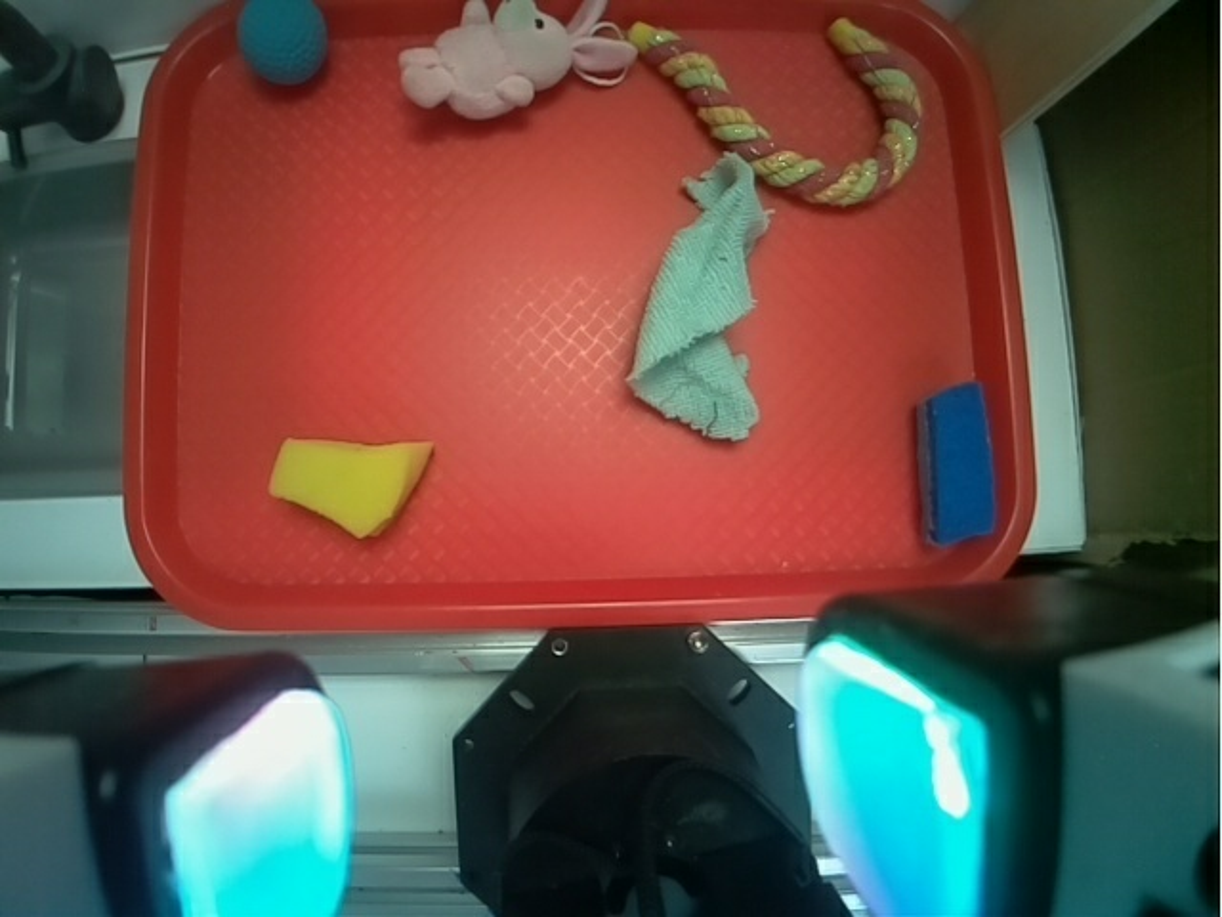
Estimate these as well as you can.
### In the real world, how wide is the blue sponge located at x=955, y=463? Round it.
3 cm

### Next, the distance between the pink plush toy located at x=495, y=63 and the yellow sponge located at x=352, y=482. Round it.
19 cm

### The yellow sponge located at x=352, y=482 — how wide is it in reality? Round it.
4 cm

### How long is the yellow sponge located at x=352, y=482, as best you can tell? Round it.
6 cm

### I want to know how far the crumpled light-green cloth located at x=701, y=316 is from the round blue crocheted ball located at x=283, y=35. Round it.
22 cm

